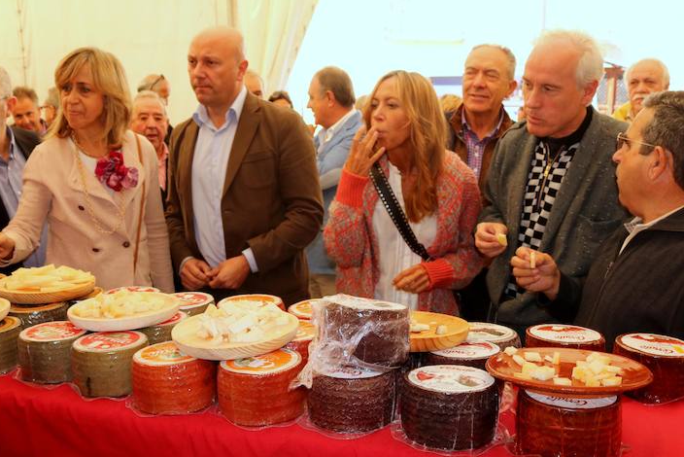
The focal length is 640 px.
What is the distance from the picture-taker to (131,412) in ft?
4.99

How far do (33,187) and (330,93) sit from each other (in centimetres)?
235

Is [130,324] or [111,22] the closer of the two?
[130,324]

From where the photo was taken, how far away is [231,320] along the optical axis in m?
1.55

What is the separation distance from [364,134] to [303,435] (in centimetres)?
136

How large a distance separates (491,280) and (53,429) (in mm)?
1645

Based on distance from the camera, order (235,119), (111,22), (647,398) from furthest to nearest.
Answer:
(111,22)
(235,119)
(647,398)

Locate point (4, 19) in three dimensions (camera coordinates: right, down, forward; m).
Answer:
(-3.97, -2.45, 7.29)

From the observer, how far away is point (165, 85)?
5.25 meters

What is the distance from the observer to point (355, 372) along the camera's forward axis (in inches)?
55.4

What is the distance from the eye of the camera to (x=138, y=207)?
2.62 metres

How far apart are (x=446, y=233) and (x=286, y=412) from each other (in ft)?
4.11

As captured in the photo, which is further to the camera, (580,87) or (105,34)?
(105,34)

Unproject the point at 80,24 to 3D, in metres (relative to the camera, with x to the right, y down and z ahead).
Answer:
(-2.94, -2.28, 6.98)

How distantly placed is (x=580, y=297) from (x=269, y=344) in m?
1.20

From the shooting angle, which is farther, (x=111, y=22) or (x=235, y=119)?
(x=111, y=22)

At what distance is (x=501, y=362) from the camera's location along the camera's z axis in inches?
54.3

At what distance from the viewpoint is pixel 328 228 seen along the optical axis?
98.0 inches

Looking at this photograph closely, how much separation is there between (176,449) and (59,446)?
1.22 feet

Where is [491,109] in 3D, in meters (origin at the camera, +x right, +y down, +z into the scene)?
(0.77, -0.61, 3.31)

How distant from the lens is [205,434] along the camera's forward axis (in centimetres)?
144

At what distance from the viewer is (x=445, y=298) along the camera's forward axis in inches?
102

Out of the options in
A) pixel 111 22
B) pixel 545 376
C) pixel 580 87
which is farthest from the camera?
pixel 111 22
